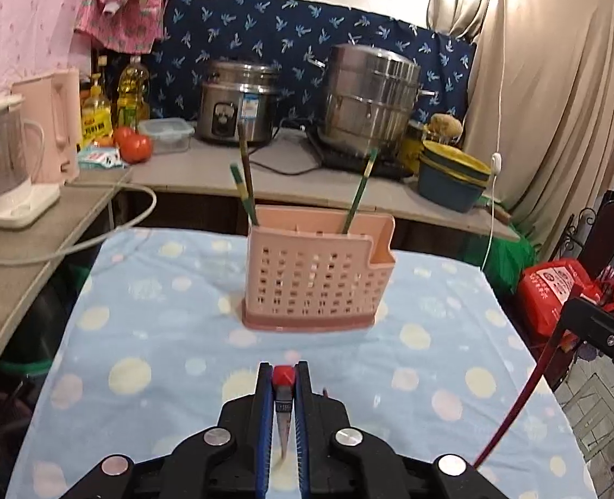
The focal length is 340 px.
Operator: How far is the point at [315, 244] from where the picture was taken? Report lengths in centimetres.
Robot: 36.5 cm.
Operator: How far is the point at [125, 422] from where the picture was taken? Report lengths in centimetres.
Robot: 27.0 cm.
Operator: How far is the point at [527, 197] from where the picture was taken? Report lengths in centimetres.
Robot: 124.8 cm.
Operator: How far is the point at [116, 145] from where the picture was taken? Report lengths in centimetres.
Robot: 75.1 cm.
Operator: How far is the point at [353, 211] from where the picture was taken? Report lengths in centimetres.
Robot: 42.1 cm.
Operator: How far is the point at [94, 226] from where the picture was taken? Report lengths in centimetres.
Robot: 63.8 cm.
